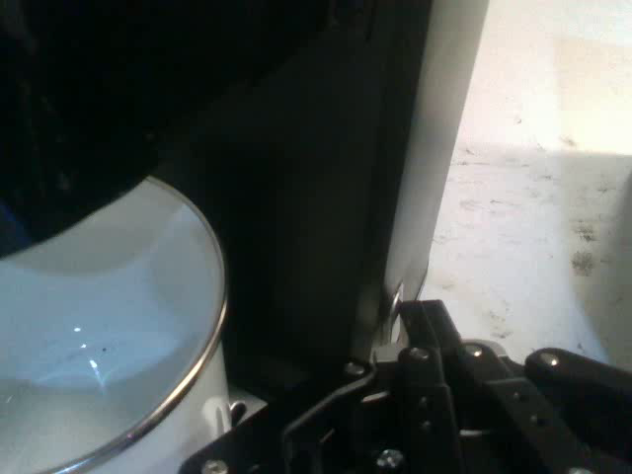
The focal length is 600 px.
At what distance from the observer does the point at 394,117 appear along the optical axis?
0.133 metres

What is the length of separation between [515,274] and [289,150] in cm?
17.6

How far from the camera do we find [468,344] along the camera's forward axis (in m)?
0.144

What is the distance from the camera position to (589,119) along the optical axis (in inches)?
14.78

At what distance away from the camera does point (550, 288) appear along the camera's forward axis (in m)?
0.282

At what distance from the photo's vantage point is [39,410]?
0.217m

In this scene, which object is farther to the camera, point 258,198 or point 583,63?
point 583,63

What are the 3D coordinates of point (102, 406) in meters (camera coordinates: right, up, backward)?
(-0.078, -0.062, -0.220)

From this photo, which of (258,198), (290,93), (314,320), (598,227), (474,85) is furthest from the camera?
(474,85)

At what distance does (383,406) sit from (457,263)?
164mm

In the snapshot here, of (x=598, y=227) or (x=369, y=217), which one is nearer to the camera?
(x=369, y=217)

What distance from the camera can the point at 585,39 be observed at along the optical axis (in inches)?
17.44

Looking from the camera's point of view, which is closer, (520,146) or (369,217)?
(369,217)

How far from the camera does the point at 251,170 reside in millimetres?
159

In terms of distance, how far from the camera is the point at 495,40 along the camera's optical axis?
43.3cm

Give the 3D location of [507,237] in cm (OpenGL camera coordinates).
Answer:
(9.6, -0.1, -30.2)

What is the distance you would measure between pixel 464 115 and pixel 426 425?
29.6 cm

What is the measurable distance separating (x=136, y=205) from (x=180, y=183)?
0.014 metres

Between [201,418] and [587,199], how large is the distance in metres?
0.257

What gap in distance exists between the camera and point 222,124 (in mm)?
153

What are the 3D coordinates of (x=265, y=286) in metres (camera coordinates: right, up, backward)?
(-0.016, -0.016, -0.188)

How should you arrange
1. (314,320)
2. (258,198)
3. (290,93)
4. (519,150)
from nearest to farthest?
1. (290,93)
2. (258,198)
3. (314,320)
4. (519,150)

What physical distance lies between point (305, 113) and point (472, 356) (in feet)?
0.223
